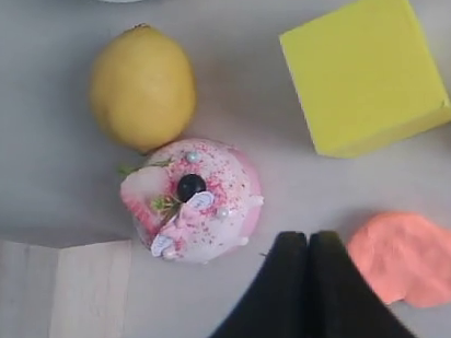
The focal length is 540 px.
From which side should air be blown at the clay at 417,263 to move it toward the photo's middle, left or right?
right

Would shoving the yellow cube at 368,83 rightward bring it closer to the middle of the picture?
no

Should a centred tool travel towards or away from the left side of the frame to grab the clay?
away from

